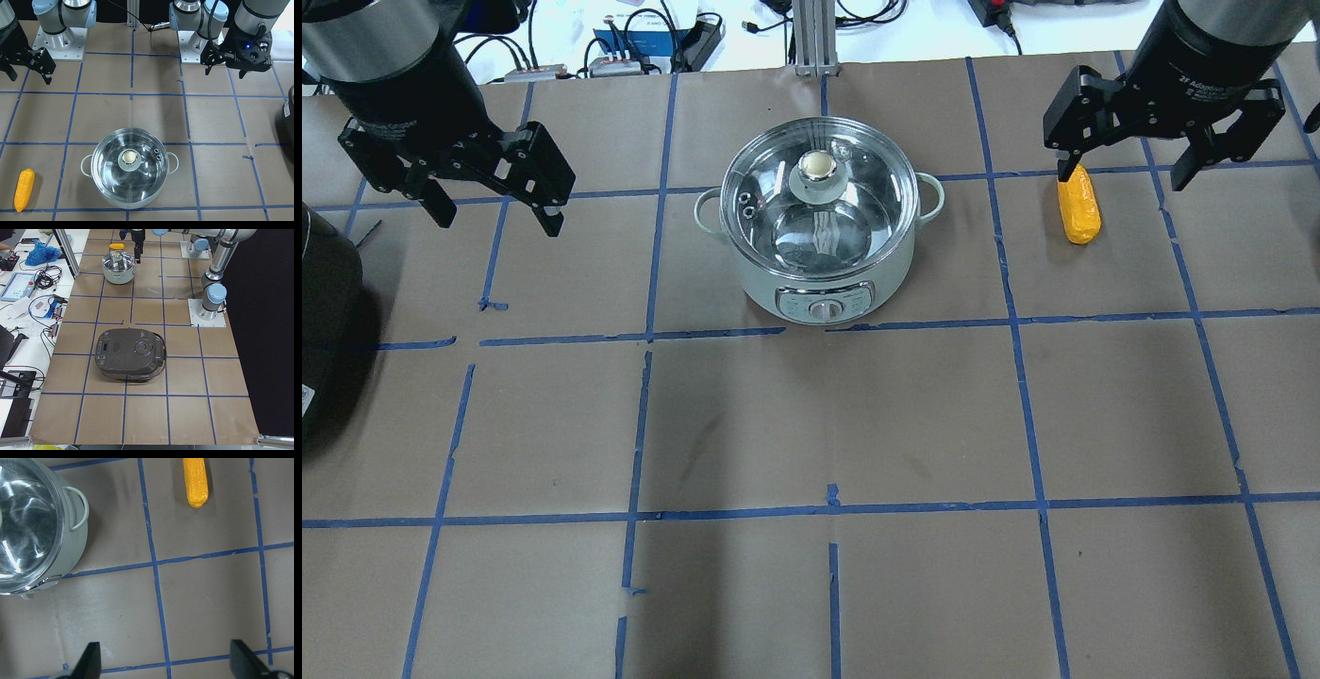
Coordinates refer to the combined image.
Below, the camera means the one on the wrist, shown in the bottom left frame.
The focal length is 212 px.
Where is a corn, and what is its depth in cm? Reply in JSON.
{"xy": [195, 481], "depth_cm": 42.2}
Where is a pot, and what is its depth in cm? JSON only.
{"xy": [32, 527], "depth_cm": 38.8}
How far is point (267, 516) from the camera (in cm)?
45.9
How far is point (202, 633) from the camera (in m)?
0.487
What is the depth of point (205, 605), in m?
0.481
